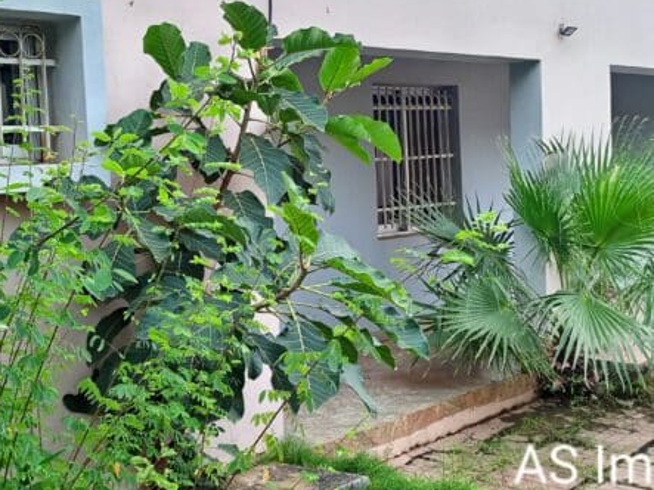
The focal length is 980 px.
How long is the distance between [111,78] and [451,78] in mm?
5613

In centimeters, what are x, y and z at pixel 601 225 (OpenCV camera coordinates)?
(161, -12, 588)

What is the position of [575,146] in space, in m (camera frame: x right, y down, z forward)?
(1.76, -0.70, 7.08)

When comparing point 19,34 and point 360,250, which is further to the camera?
point 360,250

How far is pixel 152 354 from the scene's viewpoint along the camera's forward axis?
132 inches

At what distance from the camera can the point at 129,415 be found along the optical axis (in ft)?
8.99

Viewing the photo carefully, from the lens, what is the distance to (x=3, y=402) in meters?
2.65

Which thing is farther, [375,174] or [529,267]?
[375,174]

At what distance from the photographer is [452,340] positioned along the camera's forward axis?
235 inches

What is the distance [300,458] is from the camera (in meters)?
4.54

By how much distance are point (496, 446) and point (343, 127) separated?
286 centimetres

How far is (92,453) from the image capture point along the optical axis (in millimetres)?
2811

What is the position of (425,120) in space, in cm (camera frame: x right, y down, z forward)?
(92, -117, 924)

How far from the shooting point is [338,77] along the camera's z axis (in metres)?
3.76

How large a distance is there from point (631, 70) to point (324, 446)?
455 cm

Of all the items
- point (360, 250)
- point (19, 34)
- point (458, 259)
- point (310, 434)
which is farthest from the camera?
point (360, 250)

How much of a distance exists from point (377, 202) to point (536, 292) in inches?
96.4

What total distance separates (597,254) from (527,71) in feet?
4.91

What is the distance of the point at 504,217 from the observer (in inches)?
302

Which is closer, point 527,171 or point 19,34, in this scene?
point 19,34

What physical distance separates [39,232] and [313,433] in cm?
343

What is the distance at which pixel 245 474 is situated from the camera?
14.0 ft

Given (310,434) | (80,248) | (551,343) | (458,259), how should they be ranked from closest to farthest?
(80,248), (458,259), (310,434), (551,343)
